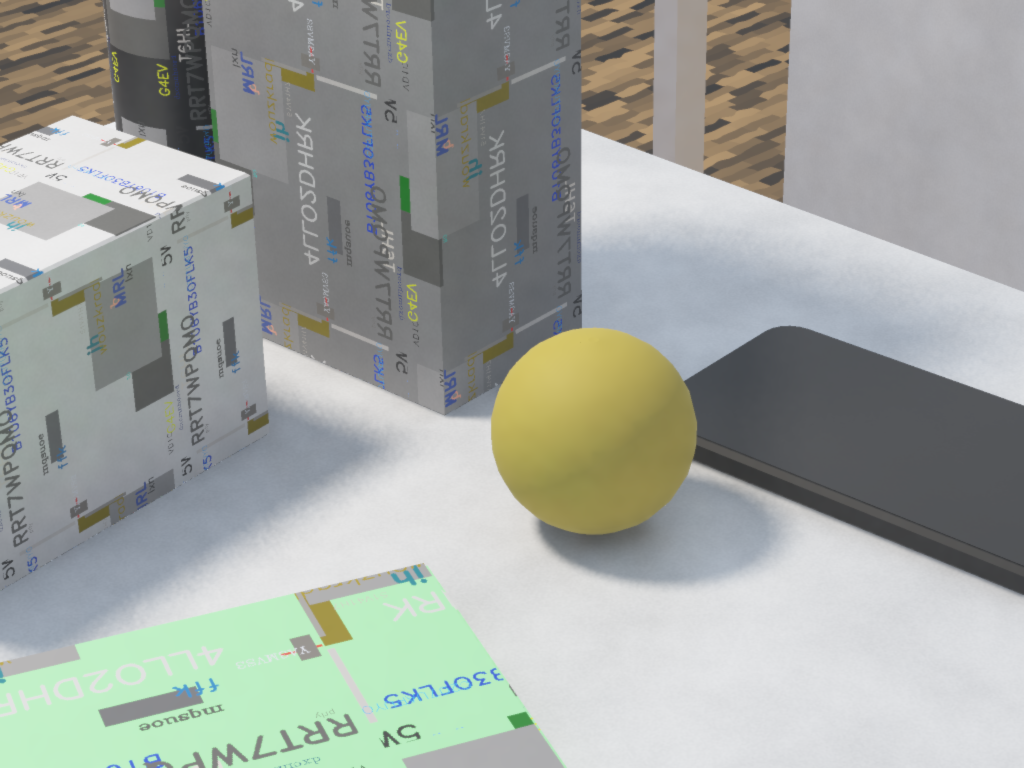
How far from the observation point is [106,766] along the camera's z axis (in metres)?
0.528

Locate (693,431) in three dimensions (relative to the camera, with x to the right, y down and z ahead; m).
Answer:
(0.047, 0.012, 0.618)

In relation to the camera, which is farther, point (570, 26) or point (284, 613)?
point (570, 26)

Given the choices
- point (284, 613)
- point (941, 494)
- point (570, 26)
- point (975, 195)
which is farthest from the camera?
point (975, 195)

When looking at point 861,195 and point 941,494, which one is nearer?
point 941,494

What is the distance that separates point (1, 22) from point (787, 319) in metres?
3.093

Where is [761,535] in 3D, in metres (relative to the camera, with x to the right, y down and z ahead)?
(0.066, 0.040, 0.631)

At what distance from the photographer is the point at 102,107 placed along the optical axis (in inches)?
131.90

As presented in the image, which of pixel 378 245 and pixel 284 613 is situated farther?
pixel 378 245

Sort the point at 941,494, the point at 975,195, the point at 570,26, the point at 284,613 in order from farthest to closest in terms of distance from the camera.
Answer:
1. the point at 975,195
2. the point at 570,26
3. the point at 941,494
4. the point at 284,613

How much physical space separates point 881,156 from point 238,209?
593mm

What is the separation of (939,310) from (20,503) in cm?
29.7

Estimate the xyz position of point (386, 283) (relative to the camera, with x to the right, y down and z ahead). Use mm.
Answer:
(-36, -29, 684)

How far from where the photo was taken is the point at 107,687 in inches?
21.79

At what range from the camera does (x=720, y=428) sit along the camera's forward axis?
66.5 centimetres

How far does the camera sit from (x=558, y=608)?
0.603 metres

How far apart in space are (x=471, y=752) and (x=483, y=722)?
0.011 metres

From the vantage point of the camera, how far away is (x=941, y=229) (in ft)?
3.816

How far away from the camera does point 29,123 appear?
3.303m

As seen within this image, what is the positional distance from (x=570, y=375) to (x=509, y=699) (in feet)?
0.314

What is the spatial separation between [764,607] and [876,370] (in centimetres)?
11.7

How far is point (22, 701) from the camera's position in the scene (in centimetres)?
54.9

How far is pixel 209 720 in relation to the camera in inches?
21.33
